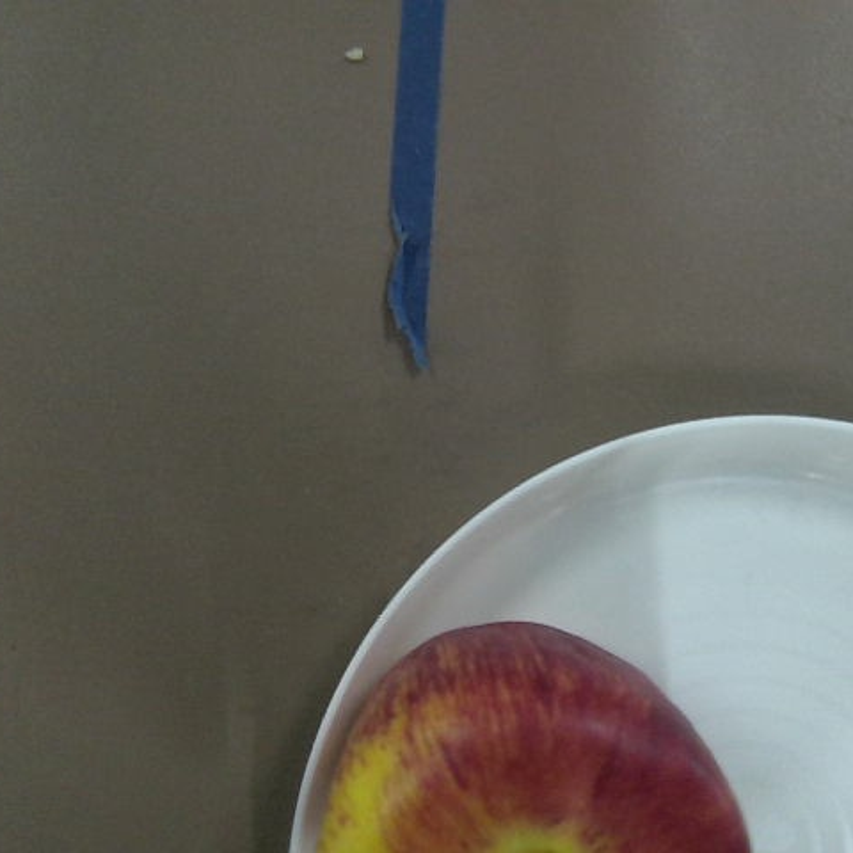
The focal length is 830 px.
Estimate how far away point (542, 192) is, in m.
0.184
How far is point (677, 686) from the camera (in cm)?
17.5
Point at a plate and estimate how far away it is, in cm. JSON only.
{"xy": [832, 587], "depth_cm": 17.6}
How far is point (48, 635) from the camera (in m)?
0.177
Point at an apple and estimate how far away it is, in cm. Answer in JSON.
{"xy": [509, 738], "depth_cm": 12.0}
